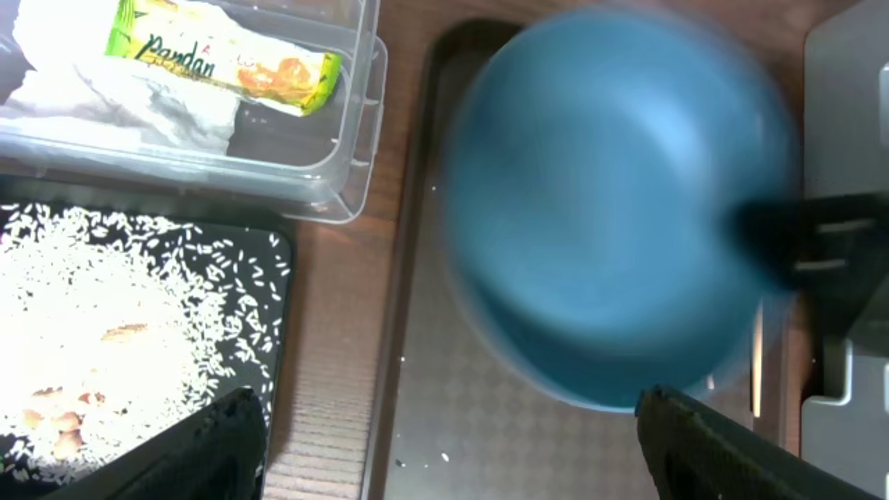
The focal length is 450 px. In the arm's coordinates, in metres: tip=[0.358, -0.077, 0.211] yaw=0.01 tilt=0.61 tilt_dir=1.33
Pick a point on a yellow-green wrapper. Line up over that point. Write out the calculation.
Yellow-green wrapper: pixel (181, 35)
Spot straight below the gripper: (389, 342)
Offset right in the picture: about -0.140 m
Offset up in the picture: about 0.194 m
Picture right, in the arm's axes = (cos(yaw), sin(yaw)) = (cos(0.01), sin(0.01)) = (1.000, 0.010)
Picture up, in the arm's axes = (-sin(yaw), cos(yaw)) = (-0.010, 1.000)
Move = offset right * picture right + offset up * picture up = -0.140 * (1.000, 0.010) + 0.194 * (-0.010, 1.000) = (-0.142, 0.193) m
Goal = tip + move = (0.358, -0.077) + (-0.142, 0.193) = (0.216, 0.116) m
Distance to move = sqrt((-0.142)^2 + 0.193^2) = 0.240 m
Lined up before moving (within 0.02 m)? 0.240 >= 0.02, so no
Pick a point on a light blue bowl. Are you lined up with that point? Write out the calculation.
Light blue bowl: pixel (621, 134)
Spot straight below the gripper: (389, 342)
Offset right in the picture: about 0.148 m
Offset up in the picture: about 0.142 m
Picture right, in the arm's axes = (cos(yaw), sin(yaw)) = (cos(0.01), sin(0.01)) = (1.000, 0.010)
Picture up, in the arm's axes = (-sin(yaw), cos(yaw)) = (-0.010, 1.000)
Move = offset right * picture right + offset up * picture up = 0.148 * (1.000, 0.010) + 0.142 * (-0.010, 1.000) = (0.147, 0.143) m
Goal = tip + move = (0.358, -0.077) + (0.147, 0.143) = (0.505, 0.066) m
Distance to move = sqrt(0.147^2 + 0.143^2) = 0.205 m
Lined up (within 0.02 m)? 0.205 >= 0.02, so no
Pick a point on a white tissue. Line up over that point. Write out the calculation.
White tissue: pixel (93, 99)
Spot straight below the gripper: (389, 342)
Offset right in the picture: about -0.183 m
Offset up in the picture: about 0.145 m
Picture right, in the arm's axes = (cos(yaw), sin(yaw)) = (cos(0.01), sin(0.01)) = (1.000, 0.010)
Picture up, in the arm's axes = (-sin(yaw), cos(yaw)) = (-0.010, 1.000)
Move = offset right * picture right + offset up * picture up = -0.183 * (1.000, 0.010) + 0.145 * (-0.010, 1.000) = (-0.184, 0.143) m
Goal = tip + move = (0.358, -0.077) + (-0.184, 0.143) = (0.174, 0.066) m
Distance to move = sqrt((-0.184)^2 + 0.143^2) = 0.233 m
Lined up before moving (within 0.02 m)? 0.233 >= 0.02, so no
